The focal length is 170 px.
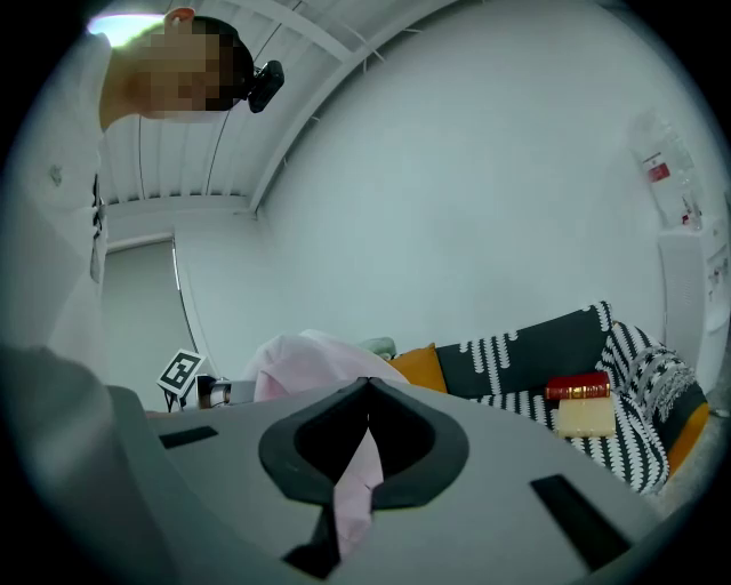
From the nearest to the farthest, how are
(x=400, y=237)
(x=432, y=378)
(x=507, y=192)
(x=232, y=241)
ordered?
1. (x=507, y=192)
2. (x=432, y=378)
3. (x=400, y=237)
4. (x=232, y=241)

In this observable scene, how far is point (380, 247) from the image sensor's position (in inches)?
42.27

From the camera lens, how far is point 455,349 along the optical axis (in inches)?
34.97

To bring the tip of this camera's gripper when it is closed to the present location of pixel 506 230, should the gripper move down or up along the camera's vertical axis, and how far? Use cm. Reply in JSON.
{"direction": "up", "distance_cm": 34.7}

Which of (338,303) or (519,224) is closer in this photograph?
(519,224)

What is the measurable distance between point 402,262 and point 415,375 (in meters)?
0.65

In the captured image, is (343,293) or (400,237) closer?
(400,237)

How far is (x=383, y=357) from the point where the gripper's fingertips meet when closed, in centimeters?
104.5

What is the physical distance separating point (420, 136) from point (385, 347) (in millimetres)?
1325

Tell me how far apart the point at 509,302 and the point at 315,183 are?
5.304ft

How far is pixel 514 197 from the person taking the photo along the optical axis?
592 millimetres

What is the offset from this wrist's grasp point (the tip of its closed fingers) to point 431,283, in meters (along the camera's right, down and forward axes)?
(0.367, -0.103, 0.828)

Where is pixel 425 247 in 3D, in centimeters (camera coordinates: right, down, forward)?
(32.3, -25.2, 91.1)

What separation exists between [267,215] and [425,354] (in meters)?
2.20

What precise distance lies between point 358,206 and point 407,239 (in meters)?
0.43

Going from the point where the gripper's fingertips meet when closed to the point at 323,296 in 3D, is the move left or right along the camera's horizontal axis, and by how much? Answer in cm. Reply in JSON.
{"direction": "left", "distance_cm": 36.9}

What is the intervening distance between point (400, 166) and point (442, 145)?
0.883 feet

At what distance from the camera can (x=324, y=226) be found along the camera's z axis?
4.353 ft

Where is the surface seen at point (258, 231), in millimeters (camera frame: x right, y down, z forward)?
(-1345, -765, 1875)

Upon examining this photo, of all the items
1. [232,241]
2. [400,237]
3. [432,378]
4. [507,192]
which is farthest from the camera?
[232,241]

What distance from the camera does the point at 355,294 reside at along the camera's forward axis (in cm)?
126.7

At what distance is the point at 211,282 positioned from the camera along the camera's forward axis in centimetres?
139.0

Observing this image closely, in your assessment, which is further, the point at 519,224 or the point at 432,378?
the point at 432,378

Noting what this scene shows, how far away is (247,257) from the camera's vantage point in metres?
1.71

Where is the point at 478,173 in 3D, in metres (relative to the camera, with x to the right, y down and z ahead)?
(0.544, -0.588, 0.661)

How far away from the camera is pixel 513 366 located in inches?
25.89

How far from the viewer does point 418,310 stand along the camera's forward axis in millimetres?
1010
